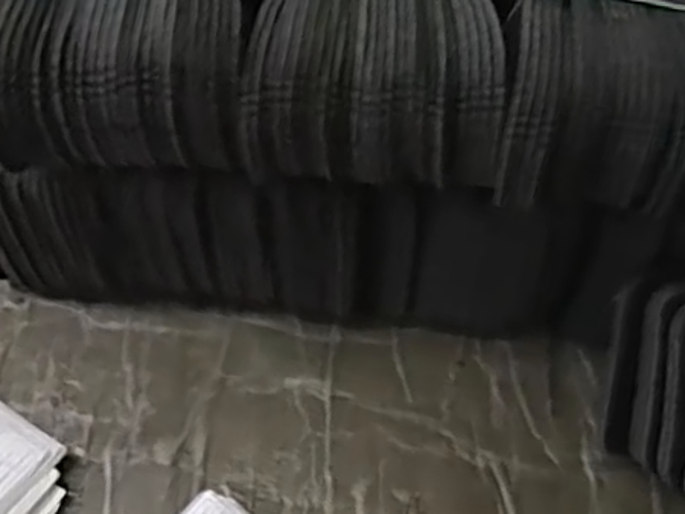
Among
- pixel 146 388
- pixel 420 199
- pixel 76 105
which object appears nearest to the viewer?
pixel 76 105

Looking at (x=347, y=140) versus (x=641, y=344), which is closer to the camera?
(x=347, y=140)

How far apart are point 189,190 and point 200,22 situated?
0.290 feet

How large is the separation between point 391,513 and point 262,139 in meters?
0.193

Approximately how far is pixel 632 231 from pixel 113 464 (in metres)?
0.282

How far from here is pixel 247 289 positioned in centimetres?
46.5

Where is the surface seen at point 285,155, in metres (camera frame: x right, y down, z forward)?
(-0.026, -0.045, 0.381)

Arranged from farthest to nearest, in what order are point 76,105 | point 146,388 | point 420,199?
point 146,388
point 420,199
point 76,105

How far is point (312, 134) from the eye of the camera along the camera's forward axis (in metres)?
0.370

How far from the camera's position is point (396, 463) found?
17.06 inches

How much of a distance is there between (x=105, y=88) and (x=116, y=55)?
0.015 meters

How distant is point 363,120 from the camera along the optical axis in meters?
0.367

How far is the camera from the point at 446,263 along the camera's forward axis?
43.6 cm

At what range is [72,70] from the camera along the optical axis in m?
0.361

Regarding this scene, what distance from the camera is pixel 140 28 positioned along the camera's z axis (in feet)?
1.197

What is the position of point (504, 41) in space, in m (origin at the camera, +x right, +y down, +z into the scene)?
(0.069, -0.092, 0.362)

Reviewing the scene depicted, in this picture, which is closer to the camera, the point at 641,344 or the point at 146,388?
the point at 641,344

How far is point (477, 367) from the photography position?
1.538 feet

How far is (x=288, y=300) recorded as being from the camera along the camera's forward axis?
470 mm

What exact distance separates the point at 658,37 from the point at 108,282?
30.9cm

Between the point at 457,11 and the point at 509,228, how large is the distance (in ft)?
0.346

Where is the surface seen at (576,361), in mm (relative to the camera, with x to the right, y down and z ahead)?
(128, 57, 467)
